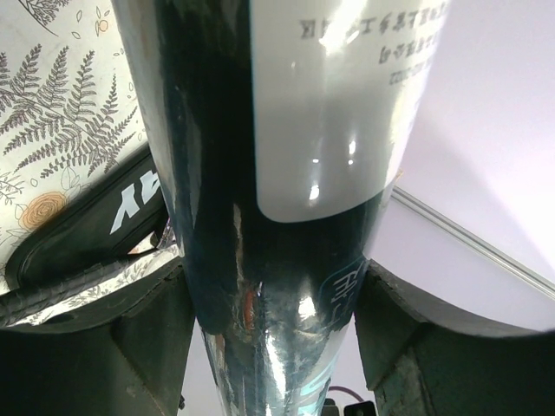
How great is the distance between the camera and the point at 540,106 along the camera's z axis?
0.567 metres

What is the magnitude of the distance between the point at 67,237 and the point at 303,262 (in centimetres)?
29.9

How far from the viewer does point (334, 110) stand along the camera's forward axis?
0.203 feet

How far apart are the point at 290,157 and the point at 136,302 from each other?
0.175 ft

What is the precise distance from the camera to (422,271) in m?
0.965

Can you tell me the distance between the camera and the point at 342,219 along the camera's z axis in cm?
8.0

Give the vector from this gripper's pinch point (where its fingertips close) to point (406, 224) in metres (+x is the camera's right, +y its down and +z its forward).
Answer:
(0.383, 0.022, 0.860)

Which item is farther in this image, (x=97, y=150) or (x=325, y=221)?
(x=97, y=150)

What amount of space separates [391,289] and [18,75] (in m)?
0.245

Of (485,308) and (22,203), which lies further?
(485,308)

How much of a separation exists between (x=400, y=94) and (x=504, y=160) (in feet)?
2.560

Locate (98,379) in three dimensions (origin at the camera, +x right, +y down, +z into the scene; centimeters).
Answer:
(-3.3, 3.1, 6.2)

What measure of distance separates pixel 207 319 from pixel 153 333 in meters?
0.023

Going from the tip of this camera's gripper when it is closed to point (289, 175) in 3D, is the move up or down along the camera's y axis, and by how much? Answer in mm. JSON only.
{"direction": "up", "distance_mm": 26}

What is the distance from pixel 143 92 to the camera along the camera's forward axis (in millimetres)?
68

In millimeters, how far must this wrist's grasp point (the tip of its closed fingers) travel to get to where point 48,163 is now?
217

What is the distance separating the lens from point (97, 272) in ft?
1.136

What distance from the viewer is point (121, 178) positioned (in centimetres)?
33.8

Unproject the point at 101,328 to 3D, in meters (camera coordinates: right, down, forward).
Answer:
(-0.033, 0.022, 0.062)

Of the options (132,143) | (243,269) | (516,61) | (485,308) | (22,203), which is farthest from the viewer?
(485,308)

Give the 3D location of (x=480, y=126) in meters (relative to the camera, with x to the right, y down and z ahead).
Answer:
(0.404, -0.170, 0.669)

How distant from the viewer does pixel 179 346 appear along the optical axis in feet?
0.366

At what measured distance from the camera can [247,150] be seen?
65mm

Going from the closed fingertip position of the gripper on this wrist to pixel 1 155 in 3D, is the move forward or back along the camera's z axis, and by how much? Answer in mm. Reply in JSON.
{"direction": "forward", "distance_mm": 75}

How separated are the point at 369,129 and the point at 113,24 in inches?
9.81

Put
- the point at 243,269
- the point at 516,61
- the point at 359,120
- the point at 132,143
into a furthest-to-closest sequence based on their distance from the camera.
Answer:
the point at 516,61 → the point at 132,143 → the point at 243,269 → the point at 359,120

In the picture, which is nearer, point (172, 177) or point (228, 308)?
point (172, 177)
